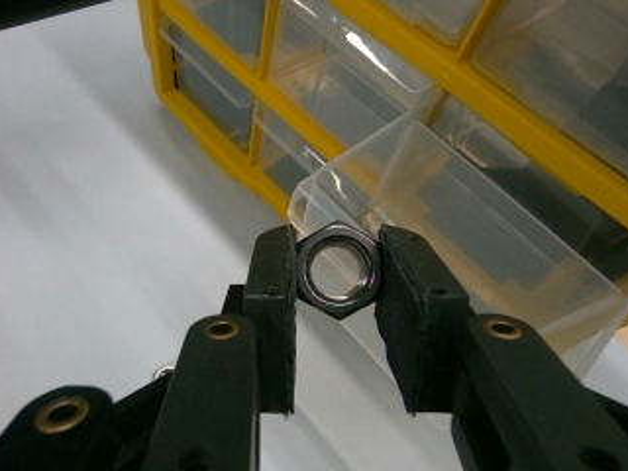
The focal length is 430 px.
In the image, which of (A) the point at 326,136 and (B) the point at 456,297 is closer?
(B) the point at 456,297

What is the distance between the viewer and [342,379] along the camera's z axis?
1.067 feet

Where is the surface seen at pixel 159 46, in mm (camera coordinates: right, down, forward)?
(-135, -167, 369)

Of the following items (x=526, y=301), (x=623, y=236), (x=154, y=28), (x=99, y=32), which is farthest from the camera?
(x=99, y=32)

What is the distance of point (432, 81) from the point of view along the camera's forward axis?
205 millimetres

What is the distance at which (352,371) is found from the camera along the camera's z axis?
33.0cm

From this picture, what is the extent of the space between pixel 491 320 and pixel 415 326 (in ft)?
0.043

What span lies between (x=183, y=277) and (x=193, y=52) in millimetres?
181

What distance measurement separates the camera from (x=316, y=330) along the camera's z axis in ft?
1.121

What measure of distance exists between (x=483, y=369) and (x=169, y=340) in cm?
28.8

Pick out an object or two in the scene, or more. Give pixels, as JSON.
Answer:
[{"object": "pulled-out clear plastic drawer", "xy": [466, 226]}, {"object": "shiny steel hex nut", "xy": [336, 269]}]

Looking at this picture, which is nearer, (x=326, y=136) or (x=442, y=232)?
(x=442, y=232)

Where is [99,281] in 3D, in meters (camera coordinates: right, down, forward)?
(-0.167, 0.036, 0.326)

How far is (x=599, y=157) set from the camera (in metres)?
0.178

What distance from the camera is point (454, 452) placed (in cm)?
31.3

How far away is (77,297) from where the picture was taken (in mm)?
317

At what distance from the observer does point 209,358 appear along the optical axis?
0.064 m
